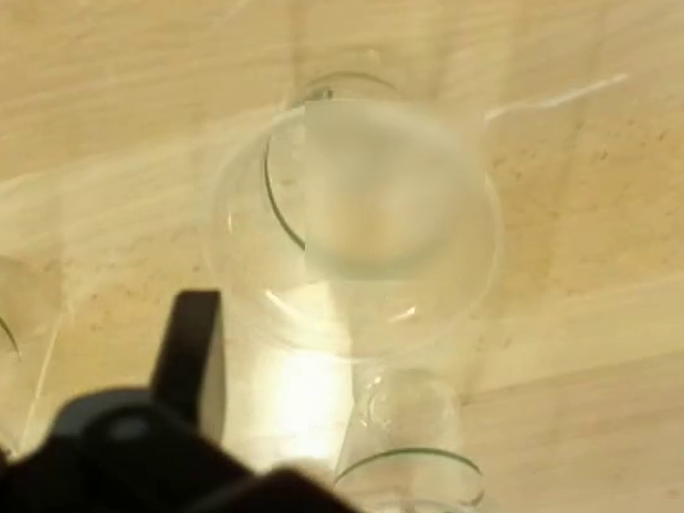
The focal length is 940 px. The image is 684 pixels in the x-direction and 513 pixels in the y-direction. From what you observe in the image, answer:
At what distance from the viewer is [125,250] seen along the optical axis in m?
0.431

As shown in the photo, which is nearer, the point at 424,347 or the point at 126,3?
the point at 126,3

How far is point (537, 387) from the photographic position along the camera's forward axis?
1.509 feet

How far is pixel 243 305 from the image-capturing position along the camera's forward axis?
17.40 inches

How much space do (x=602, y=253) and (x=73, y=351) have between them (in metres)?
0.258

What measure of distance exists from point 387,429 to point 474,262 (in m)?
0.107

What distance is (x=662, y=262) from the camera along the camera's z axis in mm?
417

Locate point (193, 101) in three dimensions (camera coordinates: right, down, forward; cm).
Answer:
(-6.2, -6.4, 39.0)

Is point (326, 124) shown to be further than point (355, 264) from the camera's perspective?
No

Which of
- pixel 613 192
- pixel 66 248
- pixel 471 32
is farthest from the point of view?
pixel 66 248

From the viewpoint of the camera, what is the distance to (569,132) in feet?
1.269

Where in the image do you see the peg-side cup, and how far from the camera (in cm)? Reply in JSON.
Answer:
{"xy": [408, 463], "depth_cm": 42.0}

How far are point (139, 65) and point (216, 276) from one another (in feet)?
0.341

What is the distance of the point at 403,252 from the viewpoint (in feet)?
1.383

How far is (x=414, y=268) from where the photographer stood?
426 millimetres

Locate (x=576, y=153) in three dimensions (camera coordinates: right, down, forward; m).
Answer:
(0.097, -0.043, 0.392)

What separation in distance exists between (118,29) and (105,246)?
4.06 inches

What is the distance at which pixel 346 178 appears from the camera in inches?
15.90
